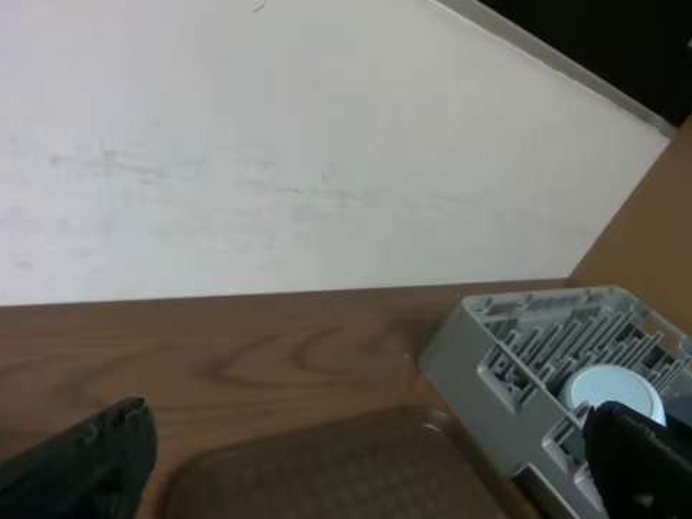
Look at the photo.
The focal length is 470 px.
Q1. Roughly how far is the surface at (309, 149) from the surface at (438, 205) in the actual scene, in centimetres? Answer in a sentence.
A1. From the surface at (309, 149) to the surface at (438, 205) it is 23.8cm.

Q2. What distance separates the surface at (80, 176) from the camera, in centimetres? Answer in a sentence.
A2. The estimated depth of the surface at (80, 176) from the camera is 39.4cm.

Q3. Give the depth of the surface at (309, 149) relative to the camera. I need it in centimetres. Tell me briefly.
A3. The surface at (309, 149) sits 49.2cm from the camera.

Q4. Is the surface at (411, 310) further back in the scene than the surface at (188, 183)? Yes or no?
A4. Yes

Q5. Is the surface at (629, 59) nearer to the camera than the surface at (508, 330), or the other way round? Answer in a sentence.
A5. The surface at (508, 330) and the surface at (629, 59) differ in depth, and the closer of them is the surface at (508, 330).

